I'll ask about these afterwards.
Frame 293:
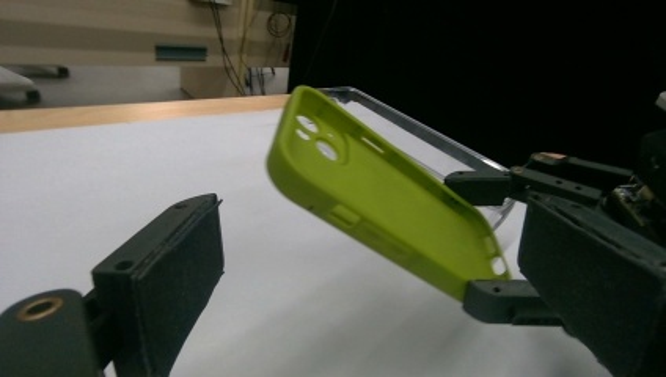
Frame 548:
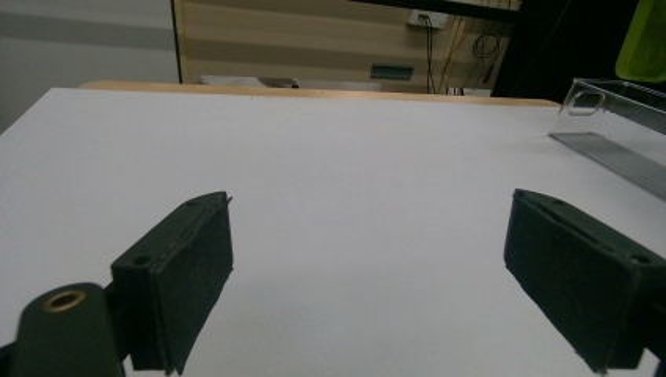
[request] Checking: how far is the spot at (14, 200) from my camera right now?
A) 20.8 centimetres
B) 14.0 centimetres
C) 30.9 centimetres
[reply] A) 20.8 centimetres
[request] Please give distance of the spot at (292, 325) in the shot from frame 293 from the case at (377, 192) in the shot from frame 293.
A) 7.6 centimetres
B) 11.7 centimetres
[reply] B) 11.7 centimetres
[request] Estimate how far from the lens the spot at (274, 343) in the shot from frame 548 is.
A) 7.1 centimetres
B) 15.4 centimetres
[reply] B) 15.4 centimetres
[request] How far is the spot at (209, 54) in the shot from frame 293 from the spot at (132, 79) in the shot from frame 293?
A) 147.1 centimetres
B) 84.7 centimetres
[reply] B) 84.7 centimetres
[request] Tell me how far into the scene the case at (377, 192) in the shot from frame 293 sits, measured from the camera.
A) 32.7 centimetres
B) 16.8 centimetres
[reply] B) 16.8 centimetres
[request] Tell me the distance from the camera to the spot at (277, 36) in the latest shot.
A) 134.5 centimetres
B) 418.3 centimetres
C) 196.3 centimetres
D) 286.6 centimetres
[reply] A) 134.5 centimetres
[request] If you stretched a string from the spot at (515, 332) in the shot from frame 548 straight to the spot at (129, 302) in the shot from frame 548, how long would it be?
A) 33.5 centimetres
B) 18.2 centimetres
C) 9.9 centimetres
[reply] B) 18.2 centimetres
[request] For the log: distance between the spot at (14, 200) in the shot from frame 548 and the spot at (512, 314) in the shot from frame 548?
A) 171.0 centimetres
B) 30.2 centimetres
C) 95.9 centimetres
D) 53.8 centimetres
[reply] B) 30.2 centimetres
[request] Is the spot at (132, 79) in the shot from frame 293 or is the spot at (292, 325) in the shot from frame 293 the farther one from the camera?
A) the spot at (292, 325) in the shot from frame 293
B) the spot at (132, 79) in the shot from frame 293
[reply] B) the spot at (132, 79) in the shot from frame 293
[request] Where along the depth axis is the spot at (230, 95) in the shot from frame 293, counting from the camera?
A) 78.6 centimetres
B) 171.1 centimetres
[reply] B) 171.1 centimetres
